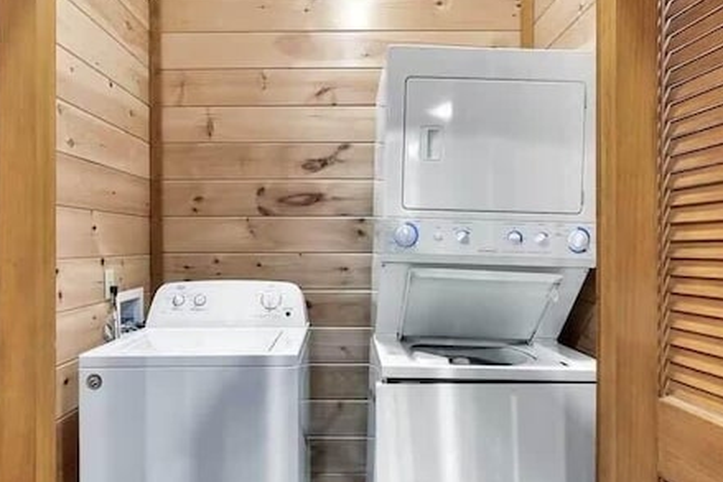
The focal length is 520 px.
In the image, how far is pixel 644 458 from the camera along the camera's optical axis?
1014 mm

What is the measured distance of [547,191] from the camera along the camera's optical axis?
169 cm

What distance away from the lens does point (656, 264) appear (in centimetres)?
101

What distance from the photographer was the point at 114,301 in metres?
1.94

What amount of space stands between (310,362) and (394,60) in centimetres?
137

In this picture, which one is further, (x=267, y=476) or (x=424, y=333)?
(x=424, y=333)

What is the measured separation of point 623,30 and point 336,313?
165 centimetres

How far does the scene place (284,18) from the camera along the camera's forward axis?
242cm

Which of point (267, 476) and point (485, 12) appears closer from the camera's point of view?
point (267, 476)

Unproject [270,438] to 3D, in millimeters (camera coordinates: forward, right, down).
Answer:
(1533, -274, 597)

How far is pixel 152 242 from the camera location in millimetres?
2363

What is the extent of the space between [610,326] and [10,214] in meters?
1.24

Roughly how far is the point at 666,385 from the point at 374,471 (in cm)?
85

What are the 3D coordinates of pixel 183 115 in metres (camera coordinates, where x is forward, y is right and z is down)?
(2.40, -0.82, -0.57)

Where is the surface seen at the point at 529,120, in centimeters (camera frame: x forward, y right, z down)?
(169, 54, -38)

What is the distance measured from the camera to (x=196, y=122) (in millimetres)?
2403

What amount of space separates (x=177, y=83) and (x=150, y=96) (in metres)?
0.13

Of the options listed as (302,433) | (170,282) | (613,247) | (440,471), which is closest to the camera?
(613,247)

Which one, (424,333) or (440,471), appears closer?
(440,471)

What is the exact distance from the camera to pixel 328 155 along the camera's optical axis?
2.41 meters

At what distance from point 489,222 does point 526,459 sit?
2.35ft

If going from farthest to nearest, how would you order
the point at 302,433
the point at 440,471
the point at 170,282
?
1. the point at 170,282
2. the point at 302,433
3. the point at 440,471

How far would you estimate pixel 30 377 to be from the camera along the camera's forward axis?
106 cm
